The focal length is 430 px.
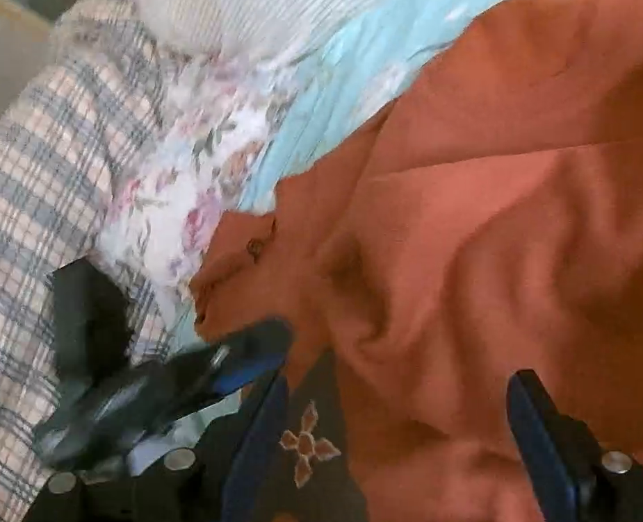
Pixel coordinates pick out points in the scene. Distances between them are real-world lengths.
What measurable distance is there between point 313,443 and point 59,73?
0.74 metres

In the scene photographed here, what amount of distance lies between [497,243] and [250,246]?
32.4cm

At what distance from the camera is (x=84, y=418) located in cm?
17.4

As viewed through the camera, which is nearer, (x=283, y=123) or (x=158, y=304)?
(x=283, y=123)

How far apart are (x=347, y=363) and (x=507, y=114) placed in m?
0.18

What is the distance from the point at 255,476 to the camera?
89 mm

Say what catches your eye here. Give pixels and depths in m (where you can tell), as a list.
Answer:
- flowered cloth (191, 184): 0.638 m
- plaid blanket (17, 198)

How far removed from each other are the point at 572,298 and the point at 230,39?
0.67m

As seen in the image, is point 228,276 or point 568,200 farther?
point 228,276

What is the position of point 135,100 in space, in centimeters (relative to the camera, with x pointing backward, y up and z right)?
(-70.0, 29.1, -35.3)

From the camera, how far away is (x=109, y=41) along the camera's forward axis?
678 millimetres

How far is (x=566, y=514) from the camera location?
6.0 centimetres

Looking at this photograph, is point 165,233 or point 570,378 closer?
point 570,378

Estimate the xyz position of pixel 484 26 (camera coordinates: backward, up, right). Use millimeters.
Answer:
(-233, 154, 99)

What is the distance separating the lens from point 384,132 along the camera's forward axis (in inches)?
12.03

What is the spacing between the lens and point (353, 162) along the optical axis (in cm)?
35.3

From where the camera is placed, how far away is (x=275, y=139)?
23.39 inches

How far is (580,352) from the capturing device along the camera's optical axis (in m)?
0.14
